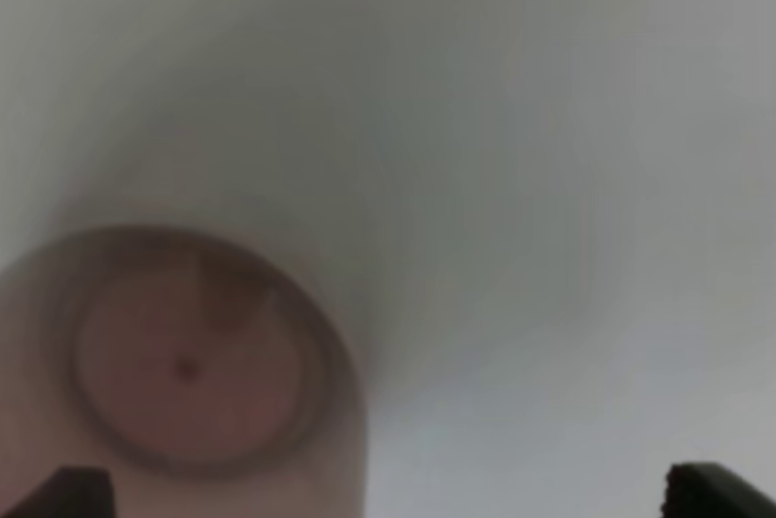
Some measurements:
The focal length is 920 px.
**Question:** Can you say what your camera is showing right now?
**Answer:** A blurry, dim close-up shows a pinkish cup on a plain pale grey surface, with the dark tips of your gripper at the bottom corners.

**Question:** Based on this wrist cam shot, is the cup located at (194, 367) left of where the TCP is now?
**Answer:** Yes

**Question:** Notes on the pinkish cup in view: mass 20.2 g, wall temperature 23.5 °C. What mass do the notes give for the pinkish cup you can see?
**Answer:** The notes give its mass as 20.2 g.

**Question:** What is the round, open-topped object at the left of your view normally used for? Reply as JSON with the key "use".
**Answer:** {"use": "holding drinks"}

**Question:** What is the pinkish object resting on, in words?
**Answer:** A pale grey surface

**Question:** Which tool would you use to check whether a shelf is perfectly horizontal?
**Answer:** A spirit level

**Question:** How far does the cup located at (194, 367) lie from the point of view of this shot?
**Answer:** 15.5 cm

